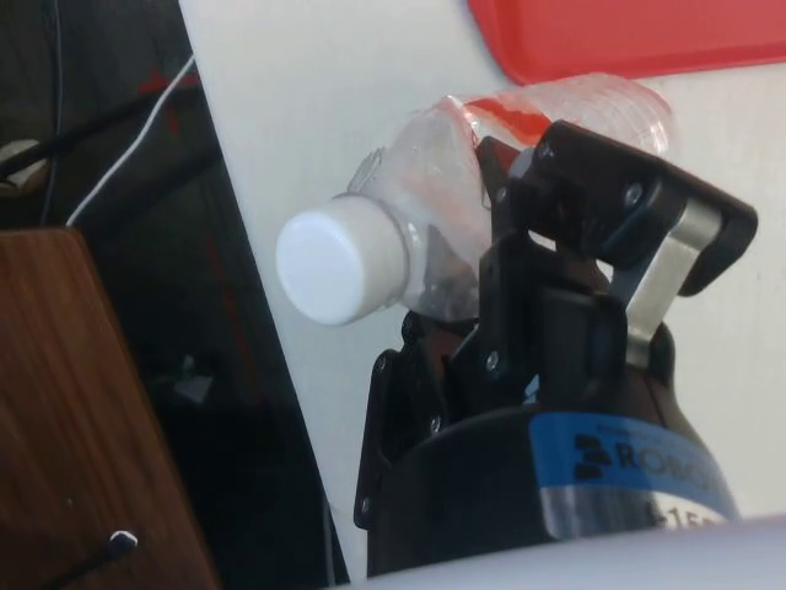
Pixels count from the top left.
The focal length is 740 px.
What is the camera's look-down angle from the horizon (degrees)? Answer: 53 deg
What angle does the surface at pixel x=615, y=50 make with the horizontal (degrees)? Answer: 4 deg
